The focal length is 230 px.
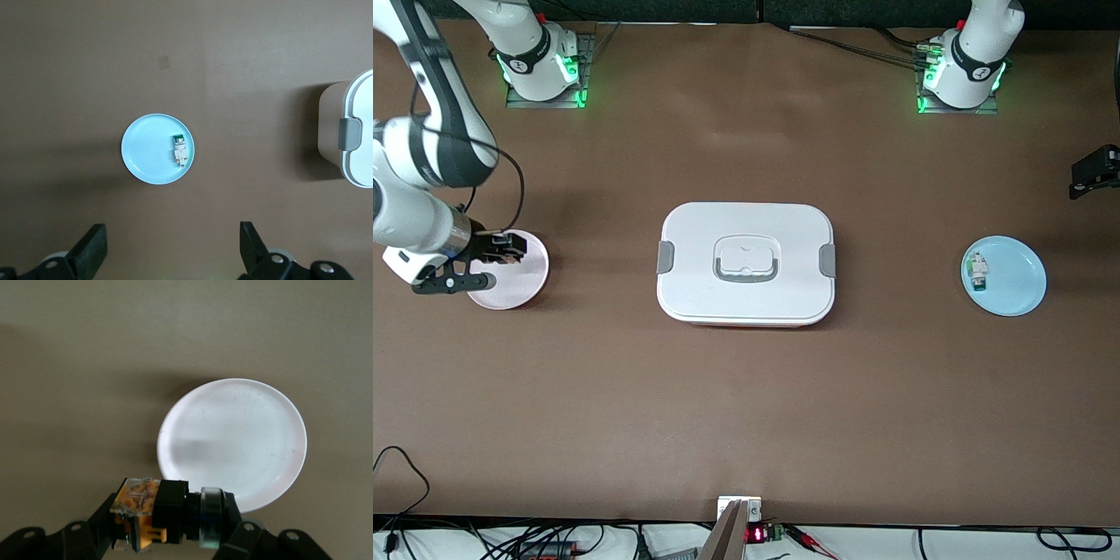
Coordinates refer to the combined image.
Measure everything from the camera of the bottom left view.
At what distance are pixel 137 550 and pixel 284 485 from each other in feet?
0.775

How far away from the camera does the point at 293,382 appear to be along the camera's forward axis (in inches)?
10.78

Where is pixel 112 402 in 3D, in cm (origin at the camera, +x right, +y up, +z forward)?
(-9.8, 2.4, 29.1)

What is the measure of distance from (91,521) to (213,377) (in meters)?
0.207

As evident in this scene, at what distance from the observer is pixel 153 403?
28.9 centimetres

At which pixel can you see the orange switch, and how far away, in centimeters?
[157,513], 12.1 centimeters

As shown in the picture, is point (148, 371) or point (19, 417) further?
point (19, 417)

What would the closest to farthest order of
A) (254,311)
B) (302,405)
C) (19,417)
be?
(254,311) < (302,405) < (19,417)

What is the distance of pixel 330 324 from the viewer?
0.252 metres

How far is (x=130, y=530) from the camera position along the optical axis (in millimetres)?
121

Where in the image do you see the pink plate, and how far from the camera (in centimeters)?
(244, 431), 29.5 centimeters

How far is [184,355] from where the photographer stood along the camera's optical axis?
0.885 feet

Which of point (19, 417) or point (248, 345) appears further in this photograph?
point (19, 417)

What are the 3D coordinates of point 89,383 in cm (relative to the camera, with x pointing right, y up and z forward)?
(-12.4, 4.8, 28.5)

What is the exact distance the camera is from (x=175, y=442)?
299 millimetres

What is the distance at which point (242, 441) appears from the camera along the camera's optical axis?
29.8 cm

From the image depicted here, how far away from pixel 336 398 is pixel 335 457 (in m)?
0.082

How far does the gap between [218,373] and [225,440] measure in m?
0.088

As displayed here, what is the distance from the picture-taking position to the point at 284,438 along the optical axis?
29.3 cm
